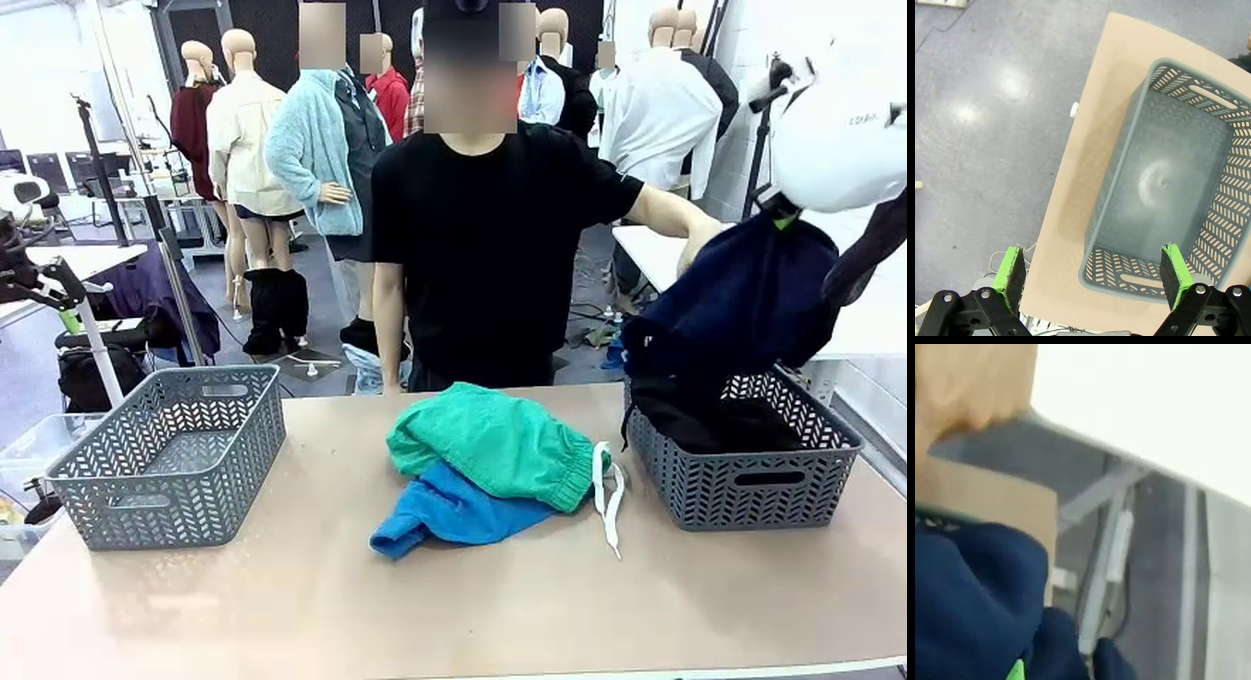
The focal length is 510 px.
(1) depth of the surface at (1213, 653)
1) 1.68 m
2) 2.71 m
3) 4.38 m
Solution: 1
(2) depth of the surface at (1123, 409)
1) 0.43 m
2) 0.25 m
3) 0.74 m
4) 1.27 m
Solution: 3
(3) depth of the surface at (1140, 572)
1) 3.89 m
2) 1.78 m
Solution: 2
